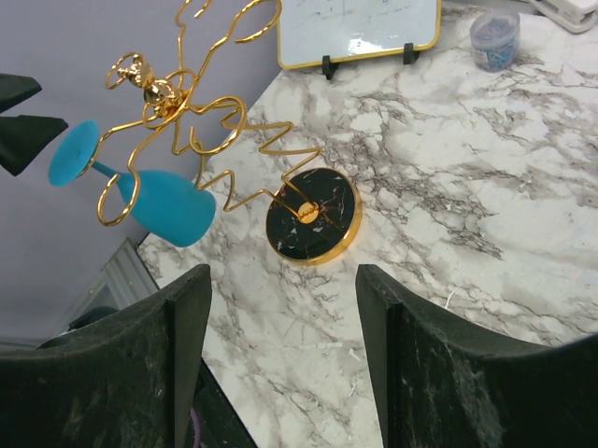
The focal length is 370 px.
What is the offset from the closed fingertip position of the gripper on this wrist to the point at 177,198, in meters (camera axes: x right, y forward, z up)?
(-0.139, 0.284, 0.050)

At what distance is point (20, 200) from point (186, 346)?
67.0 centimetres

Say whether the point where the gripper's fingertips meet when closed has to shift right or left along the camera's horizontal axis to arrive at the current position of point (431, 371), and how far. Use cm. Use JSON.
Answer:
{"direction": "right", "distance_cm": 3.2}

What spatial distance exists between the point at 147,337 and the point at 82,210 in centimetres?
71.5

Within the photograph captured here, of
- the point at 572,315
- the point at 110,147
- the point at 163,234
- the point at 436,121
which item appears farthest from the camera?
the point at 110,147

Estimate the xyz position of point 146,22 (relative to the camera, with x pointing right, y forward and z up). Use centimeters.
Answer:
(-25.2, 59.3, 33.1)

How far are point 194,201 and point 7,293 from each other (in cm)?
50.4

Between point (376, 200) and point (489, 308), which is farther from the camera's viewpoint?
point (376, 200)

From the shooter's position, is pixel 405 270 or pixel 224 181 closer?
pixel 405 270

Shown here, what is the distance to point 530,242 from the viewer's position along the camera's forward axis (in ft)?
1.343

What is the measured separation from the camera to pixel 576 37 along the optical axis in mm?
474

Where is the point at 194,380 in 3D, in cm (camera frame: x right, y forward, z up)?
(-3.6, 12.3, -5.2)

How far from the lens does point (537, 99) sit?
467 mm

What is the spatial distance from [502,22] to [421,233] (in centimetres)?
29.9

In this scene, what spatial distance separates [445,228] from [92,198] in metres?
0.622

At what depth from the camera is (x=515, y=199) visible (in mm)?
434

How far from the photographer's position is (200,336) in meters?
0.130

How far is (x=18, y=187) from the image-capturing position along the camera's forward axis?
1.975 feet

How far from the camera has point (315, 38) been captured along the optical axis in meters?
0.652

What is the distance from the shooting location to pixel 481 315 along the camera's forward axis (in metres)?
0.406

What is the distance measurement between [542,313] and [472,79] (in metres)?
0.335

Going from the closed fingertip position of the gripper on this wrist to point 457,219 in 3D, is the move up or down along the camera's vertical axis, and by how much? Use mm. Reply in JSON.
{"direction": "up", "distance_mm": 26}

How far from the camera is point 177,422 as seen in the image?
104 mm

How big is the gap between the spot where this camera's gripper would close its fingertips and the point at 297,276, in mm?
396

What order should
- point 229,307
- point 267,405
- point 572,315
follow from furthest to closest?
point 229,307, point 267,405, point 572,315

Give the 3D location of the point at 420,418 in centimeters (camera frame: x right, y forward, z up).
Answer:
(2.6, 7.8, -4.1)
